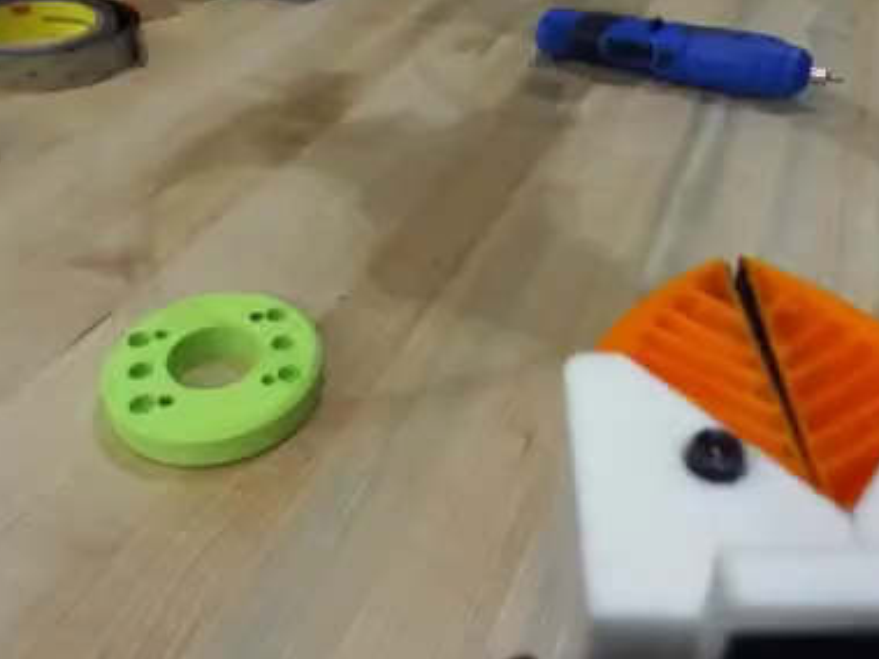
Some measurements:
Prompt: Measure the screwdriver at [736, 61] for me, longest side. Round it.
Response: about 23 centimeters

